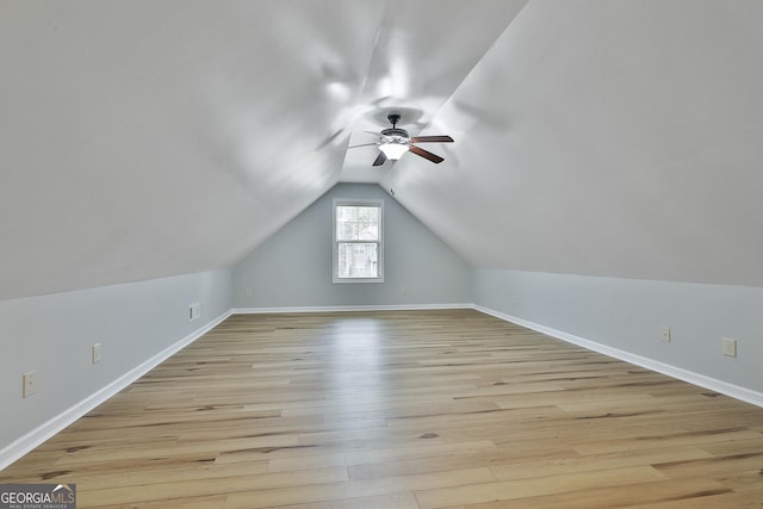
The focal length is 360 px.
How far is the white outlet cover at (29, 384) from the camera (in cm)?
173.4
